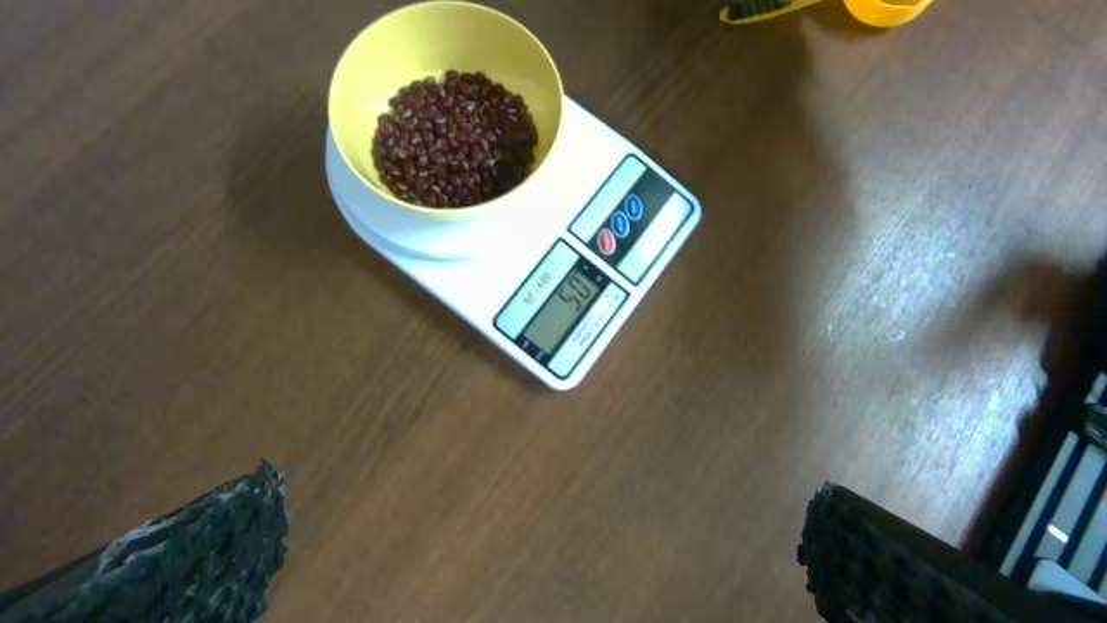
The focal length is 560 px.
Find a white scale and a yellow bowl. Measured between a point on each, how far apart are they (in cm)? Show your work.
White scale: pixel (543, 270), depth: about 33.6 cm
Yellow bowl: pixel (433, 37), depth: about 31.4 cm
Difference in the image plane: about 14.4 cm
Depth difference = 33.6 - 31.4 = 2.2 cm
Straight-line distance = sqrt(difference in the image plane^2 + depth difference^2) = sqrt(14.4^2 + 2.2^2) = 14.6 cm
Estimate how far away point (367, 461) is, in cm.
32.6
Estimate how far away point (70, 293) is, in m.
0.33
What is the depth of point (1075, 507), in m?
0.33
